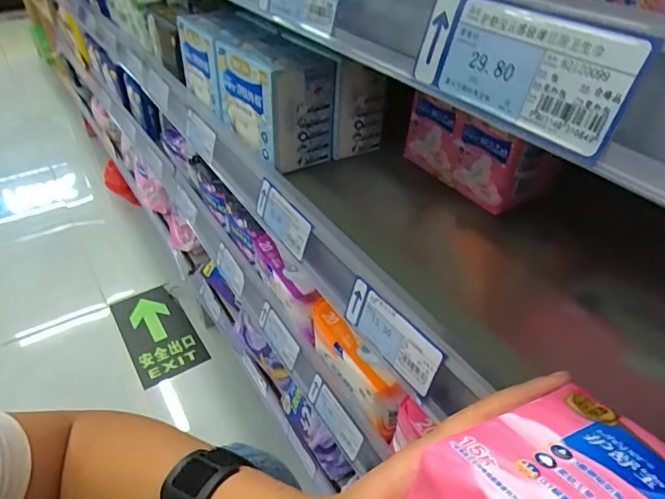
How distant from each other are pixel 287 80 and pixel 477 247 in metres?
0.229

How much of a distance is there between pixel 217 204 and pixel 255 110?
254mm

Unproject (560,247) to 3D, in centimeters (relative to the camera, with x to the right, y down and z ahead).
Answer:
(20.5, -0.1, 42.9)

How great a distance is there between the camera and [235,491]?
258 mm

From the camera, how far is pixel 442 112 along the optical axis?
1.542 feet

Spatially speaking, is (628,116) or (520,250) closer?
(628,116)

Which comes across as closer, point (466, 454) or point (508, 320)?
point (466, 454)

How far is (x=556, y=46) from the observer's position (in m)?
0.161

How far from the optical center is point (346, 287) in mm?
371

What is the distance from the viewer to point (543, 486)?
14.8cm

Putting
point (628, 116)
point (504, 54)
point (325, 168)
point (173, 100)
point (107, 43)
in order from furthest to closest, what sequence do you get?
point (107, 43), point (173, 100), point (325, 168), point (504, 54), point (628, 116)

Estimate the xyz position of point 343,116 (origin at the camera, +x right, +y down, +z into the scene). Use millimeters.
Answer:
(11, -137, 495)

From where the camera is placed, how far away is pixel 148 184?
116.7cm

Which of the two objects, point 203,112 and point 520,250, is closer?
point 520,250

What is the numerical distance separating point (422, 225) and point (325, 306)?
0.126 m

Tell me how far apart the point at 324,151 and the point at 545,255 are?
0.243 meters

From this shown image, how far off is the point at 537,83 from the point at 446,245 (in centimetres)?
26.5

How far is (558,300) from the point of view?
363mm

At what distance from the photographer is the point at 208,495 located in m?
0.258

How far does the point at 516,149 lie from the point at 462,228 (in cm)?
8.2

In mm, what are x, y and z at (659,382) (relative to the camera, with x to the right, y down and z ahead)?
(208, 84, 303)

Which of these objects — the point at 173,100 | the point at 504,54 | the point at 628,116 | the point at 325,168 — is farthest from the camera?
the point at 173,100

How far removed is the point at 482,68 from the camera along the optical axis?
0.186 meters
